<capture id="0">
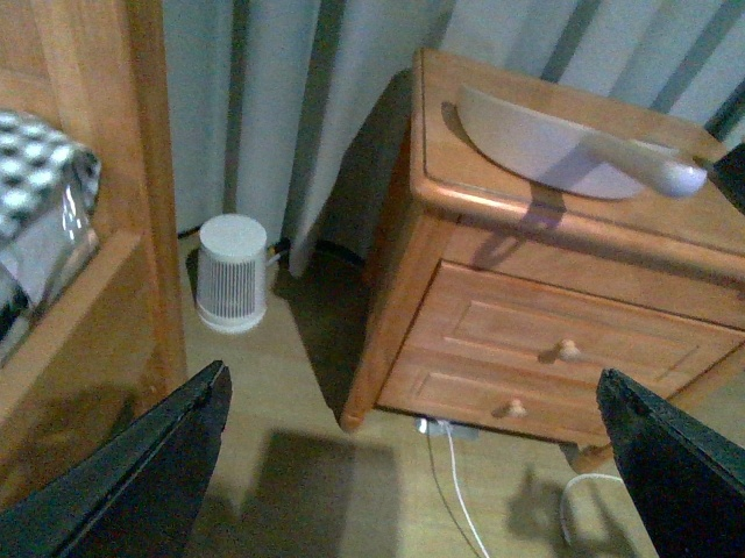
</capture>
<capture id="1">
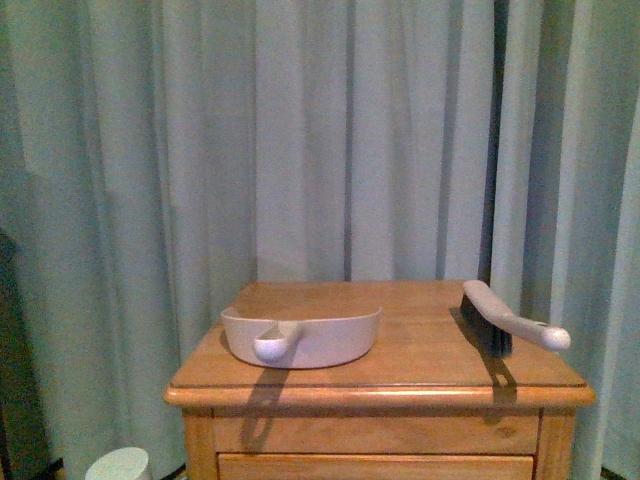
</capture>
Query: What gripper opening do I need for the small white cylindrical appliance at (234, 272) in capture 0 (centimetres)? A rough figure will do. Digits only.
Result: 12
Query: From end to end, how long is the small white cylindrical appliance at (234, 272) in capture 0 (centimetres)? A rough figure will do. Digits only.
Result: 22
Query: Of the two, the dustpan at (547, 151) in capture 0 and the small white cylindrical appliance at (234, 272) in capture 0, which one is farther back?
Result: small white cylindrical appliance
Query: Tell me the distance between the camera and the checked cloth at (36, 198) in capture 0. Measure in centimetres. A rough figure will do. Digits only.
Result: 31
